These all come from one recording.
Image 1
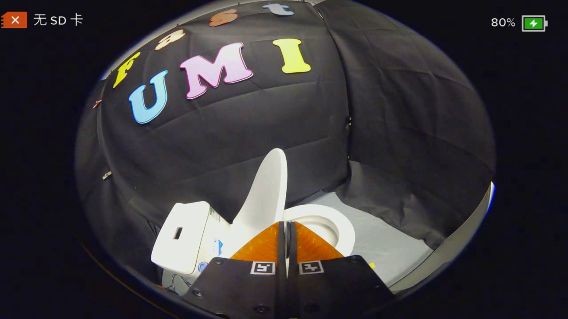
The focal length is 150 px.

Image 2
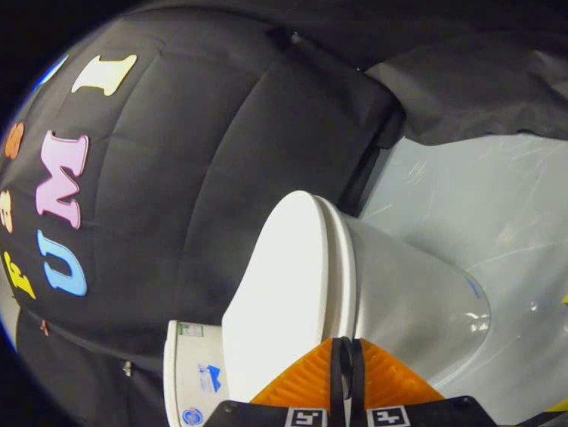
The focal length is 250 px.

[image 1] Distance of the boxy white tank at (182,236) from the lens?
The camera is 29.2 cm from the boxy white tank at (182,236).
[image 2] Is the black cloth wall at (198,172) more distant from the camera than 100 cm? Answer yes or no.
no
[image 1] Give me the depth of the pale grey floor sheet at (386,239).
I'd say 61.1 cm.
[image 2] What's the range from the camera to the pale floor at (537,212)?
Somewhere near 27.7 cm.
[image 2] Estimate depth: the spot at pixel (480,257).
Depth: 36.0 cm.
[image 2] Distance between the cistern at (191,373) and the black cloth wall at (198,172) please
Close to 57.8 cm.
